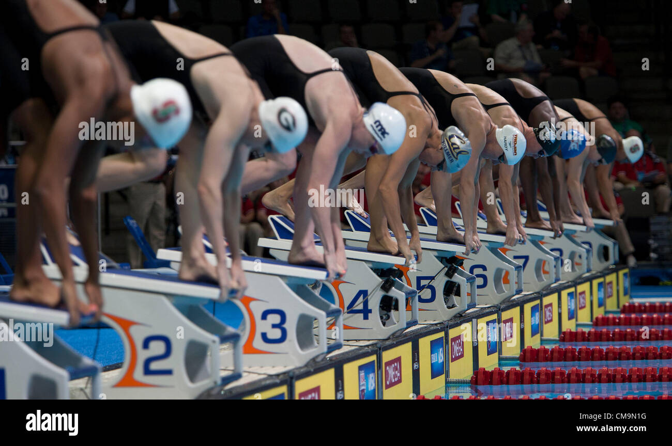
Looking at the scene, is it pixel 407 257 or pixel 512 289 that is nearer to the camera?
pixel 407 257

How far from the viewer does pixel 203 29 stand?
12148 mm

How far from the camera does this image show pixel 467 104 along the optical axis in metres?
6.72

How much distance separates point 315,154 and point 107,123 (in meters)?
1.37

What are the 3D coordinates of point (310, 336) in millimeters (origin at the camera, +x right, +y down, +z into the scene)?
(-128, 570, 4277)

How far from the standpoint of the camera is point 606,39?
1405cm

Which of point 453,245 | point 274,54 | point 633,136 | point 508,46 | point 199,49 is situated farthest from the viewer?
point 508,46

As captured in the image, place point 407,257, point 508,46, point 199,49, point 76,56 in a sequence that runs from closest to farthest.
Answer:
point 76,56
point 199,49
point 407,257
point 508,46

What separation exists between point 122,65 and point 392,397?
8.36 ft

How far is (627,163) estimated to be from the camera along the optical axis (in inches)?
496

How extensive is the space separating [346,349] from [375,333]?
46 centimetres

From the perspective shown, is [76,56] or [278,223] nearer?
[76,56]

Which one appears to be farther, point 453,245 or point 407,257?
point 453,245

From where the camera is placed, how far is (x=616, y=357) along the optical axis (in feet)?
21.7

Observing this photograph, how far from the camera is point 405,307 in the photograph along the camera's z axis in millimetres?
5109

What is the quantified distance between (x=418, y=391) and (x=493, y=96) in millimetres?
3353

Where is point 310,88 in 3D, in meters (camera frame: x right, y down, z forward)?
(-0.13, -0.70, 4.42)

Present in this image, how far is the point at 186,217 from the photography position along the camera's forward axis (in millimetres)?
3537

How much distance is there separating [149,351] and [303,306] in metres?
0.94

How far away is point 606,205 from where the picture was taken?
36.1ft

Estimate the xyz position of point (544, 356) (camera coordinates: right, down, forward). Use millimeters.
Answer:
(1612, 1039, 6598)

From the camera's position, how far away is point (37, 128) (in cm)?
308

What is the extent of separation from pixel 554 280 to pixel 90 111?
20.3ft
